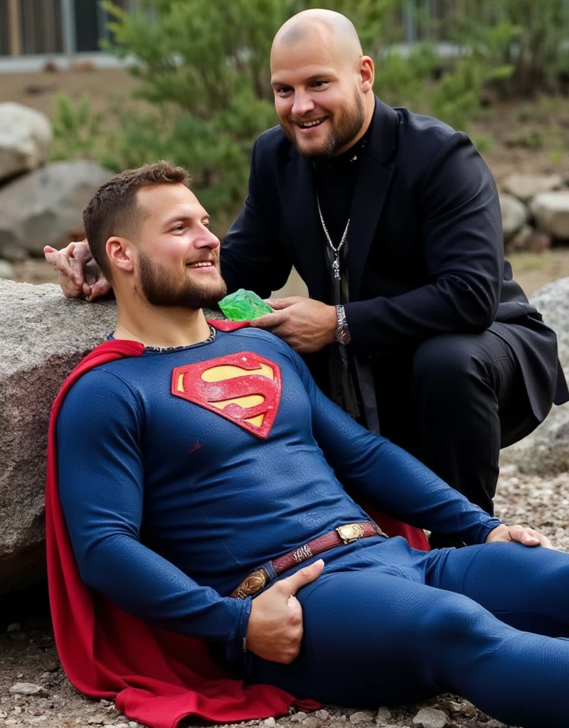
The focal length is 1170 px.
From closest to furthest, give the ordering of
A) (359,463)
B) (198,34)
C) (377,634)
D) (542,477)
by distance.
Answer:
(377,634), (359,463), (542,477), (198,34)

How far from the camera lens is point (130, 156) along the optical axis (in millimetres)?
10156

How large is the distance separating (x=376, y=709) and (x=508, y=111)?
11556 millimetres

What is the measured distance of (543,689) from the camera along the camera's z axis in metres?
2.36

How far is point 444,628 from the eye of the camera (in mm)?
2457

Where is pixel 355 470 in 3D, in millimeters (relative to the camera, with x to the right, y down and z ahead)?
(193, 289, 3141)

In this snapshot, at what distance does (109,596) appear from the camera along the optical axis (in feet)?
8.89

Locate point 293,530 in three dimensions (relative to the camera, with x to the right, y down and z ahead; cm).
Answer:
(2, 40, 281)

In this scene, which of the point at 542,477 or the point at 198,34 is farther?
the point at 198,34

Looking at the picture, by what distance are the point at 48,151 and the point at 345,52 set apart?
779 centimetres

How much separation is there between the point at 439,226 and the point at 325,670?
1413mm

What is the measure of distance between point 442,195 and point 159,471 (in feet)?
4.10

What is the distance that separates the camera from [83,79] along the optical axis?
14.4 meters

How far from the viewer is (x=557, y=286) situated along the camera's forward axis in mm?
5324

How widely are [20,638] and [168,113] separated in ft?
25.4

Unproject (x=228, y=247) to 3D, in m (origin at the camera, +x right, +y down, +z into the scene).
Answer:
(-0.19, -0.39, 3.88)

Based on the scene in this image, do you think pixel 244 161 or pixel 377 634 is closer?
pixel 377 634

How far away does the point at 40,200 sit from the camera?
1012cm

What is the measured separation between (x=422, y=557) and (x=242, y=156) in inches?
280

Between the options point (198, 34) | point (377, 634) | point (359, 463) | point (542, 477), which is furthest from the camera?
point (198, 34)

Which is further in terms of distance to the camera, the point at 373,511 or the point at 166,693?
the point at 373,511

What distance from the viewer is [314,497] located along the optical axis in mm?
2889

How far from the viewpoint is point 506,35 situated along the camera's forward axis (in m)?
10.4
